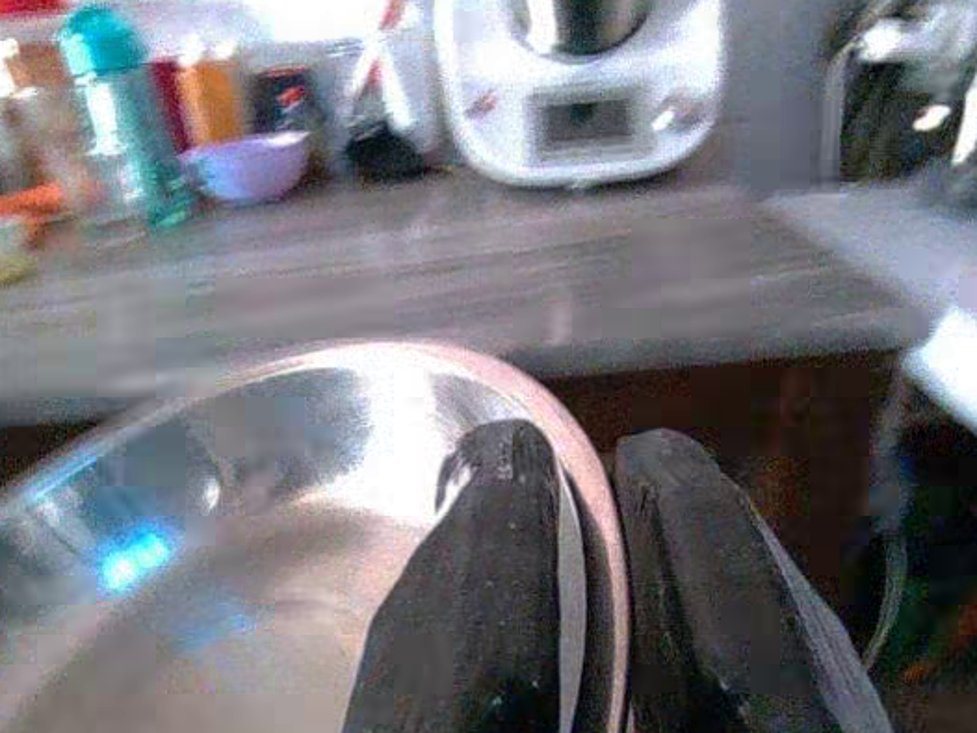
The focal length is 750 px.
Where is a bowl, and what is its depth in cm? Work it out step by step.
Pixel: (255, 167)
Edges: (197, 180), (308, 159)
Span in the image = √((308 - 197)² + (180 - 159)²) = 113 px
Actual span ≈ 12.3 cm
Distance = focal length × actual span / span in the image = 750 × 12.3 / 113 = 81.6 cm
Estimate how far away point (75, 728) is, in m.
0.17
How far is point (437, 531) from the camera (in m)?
0.08
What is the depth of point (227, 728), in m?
0.15
